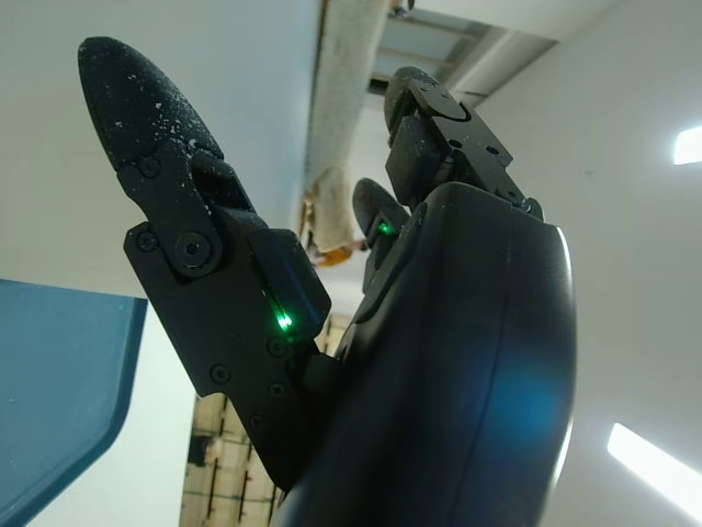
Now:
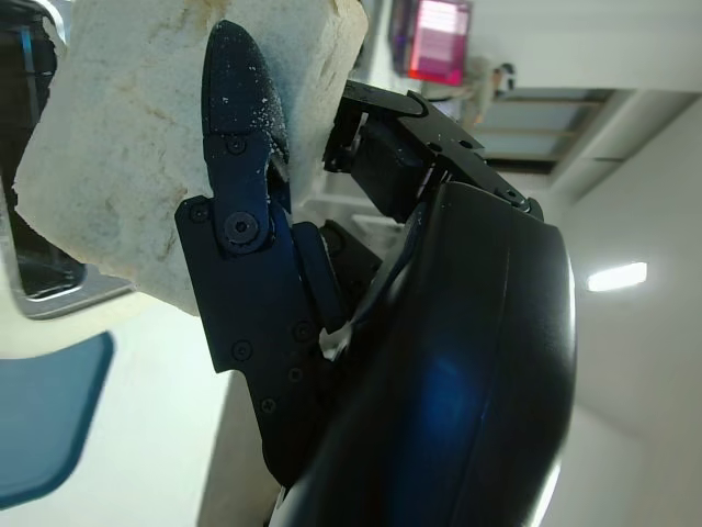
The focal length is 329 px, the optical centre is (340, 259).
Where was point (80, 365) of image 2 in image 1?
[120, 321]
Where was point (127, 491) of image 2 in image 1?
[153, 432]
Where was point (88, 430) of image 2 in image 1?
[129, 384]
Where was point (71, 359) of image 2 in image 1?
[113, 316]
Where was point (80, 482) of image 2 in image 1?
[125, 435]
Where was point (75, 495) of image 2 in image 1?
[122, 448]
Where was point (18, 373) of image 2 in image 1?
[76, 341]
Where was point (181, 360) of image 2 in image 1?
hidden
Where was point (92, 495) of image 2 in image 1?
[133, 444]
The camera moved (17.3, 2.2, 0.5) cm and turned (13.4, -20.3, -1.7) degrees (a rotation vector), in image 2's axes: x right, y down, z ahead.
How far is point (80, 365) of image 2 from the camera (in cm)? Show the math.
In image 1: (120, 321)
Lens distortion: small
Corrected for the turn = (120, 321) rotated by (-13.4, 20.3, 1.7) degrees = (250, 385)
Shift in x = 250 - 80 = 170 px
Pixels from centre = 250 - 340 = -90 px
Depth = (focal length · move right - pixels from centre · move ahead) / shift = (329 · 17.3 - (-90) · 0.5) / 170 = (5691.7 - (-45)) / 170 = 5736.7 / 170 = 33.7 cm
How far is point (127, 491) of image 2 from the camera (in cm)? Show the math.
In image 1: (153, 432)
Lens distortion: small
Corrected for the turn = (153, 432) rotated by (-13.4, 20.3, 1.7) degrees = (264, 508)
Shift in x = 264 - 127 = 137 px
Pixels from centre = 264 - 340 = -76 px
Depth = (focal length · move right - pixels from centre · move ahead) / shift = (329 · 17.3 - (-76) · 0.5) / 137 = (5691.7 - (-38)) / 137 = 5729.7 / 137 = 41.8 cm
